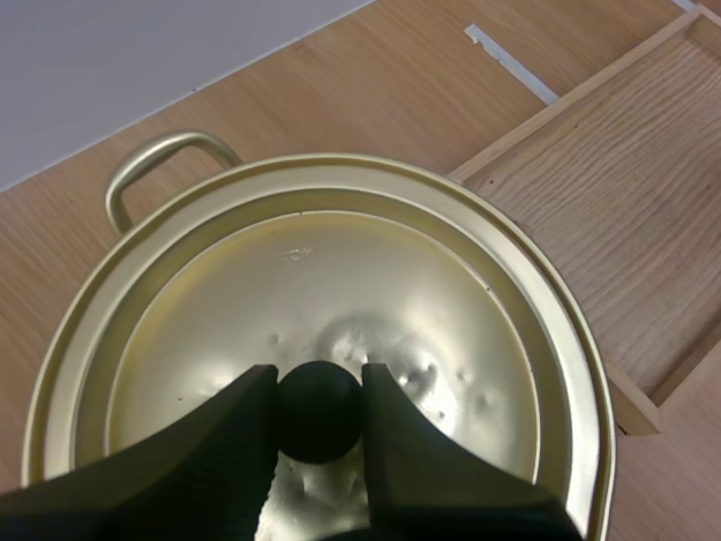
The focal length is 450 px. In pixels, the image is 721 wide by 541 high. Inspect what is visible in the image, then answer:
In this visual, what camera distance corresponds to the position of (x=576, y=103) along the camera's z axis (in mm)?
274

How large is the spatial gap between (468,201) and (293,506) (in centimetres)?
11.9

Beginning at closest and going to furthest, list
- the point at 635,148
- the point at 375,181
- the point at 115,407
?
the point at 115,407, the point at 375,181, the point at 635,148

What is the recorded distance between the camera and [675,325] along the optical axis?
23.7cm

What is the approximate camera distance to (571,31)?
1.071 ft

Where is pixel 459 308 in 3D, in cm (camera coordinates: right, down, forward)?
(3.6, 1.4, 16.3)

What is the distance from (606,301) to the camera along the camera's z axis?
0.785 feet

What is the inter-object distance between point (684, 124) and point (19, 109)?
1.365 feet

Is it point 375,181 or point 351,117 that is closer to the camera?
point 375,181

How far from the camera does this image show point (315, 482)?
13.0 cm

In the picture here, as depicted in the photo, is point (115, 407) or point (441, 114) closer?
point (115, 407)

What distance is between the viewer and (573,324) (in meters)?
0.16

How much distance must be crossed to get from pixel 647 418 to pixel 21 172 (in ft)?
1.14

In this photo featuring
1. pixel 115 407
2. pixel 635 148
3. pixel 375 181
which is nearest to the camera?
pixel 115 407

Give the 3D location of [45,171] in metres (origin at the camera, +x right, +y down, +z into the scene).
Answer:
(-0.179, -0.056, 0.255)

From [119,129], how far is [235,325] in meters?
0.19

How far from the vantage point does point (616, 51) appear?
1.057ft

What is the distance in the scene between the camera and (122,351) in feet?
0.49

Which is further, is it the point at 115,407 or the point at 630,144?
the point at 630,144

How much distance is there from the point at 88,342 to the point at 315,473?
87 millimetres

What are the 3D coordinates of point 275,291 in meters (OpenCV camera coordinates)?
(-0.029, 0.007, 0.155)

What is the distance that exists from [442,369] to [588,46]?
0.965 ft

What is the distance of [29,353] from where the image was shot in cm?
21.9
